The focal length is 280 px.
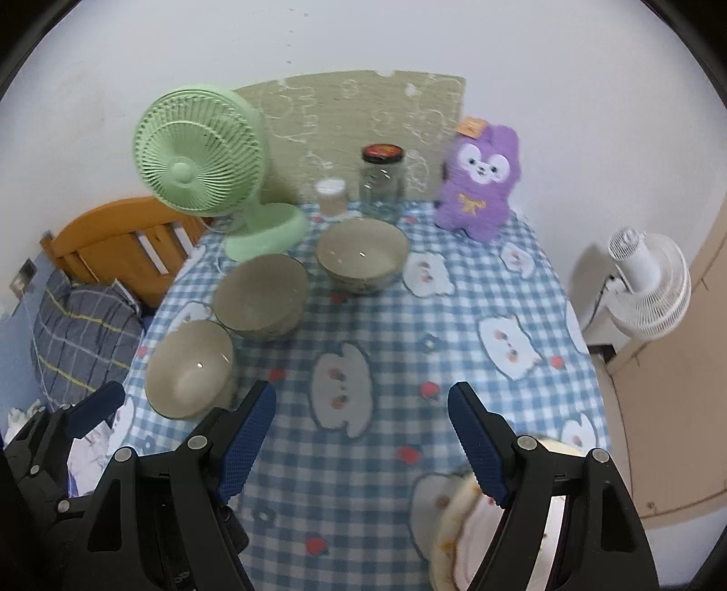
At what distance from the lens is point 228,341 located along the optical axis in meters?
0.280

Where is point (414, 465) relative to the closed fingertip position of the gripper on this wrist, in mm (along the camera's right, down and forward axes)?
(55, 122, 128)

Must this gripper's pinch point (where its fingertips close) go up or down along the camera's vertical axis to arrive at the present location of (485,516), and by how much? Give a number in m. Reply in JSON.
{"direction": "down", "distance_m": 0.146}

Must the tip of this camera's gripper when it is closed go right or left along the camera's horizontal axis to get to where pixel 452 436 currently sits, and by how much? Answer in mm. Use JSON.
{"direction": "right", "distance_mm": 98}

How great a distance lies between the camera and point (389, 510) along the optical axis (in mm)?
229

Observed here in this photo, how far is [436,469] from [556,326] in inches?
10.90

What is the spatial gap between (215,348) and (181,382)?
0.069 meters

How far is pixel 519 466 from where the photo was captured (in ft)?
0.209

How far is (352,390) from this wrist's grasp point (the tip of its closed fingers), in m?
0.194

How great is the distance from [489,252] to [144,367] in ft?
1.970

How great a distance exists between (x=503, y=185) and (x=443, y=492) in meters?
0.455

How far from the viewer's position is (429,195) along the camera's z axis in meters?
0.535

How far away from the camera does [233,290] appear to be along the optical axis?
346mm

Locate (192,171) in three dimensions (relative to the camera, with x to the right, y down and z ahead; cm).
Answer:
(-21.3, -17.9, 27.5)

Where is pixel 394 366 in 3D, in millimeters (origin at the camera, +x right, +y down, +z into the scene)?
(40, 65, 330)

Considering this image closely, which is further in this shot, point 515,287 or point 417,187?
point 417,187

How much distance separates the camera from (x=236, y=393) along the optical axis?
315 mm

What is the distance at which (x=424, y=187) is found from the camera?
20.55 inches

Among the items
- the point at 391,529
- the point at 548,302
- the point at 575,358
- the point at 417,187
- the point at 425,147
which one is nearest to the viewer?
the point at 391,529

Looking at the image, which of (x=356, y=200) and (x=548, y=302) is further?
(x=356, y=200)

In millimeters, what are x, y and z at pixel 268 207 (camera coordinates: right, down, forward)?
(-191, -216, 528)

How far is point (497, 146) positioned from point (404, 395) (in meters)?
0.424

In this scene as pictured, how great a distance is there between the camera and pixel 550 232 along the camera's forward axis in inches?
22.23

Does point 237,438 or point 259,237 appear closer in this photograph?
point 237,438

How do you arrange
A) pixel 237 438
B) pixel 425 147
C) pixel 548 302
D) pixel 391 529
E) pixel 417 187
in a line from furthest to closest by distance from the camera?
pixel 417 187 > pixel 425 147 > pixel 548 302 > pixel 391 529 > pixel 237 438

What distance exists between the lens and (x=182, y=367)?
291 millimetres

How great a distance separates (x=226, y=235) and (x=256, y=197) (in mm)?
102
